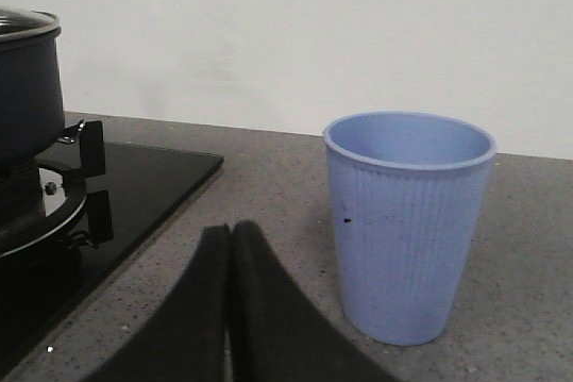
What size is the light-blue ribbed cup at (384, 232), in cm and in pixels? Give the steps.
Real span ~ 12.3 cm
Endpoints: (358, 328), (418, 112)
Apparent span = sqrt((418 - 358)**2 + (328 - 112)**2) = 224 px
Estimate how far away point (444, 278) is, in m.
0.250
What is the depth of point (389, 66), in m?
0.540
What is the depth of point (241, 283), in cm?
8.4
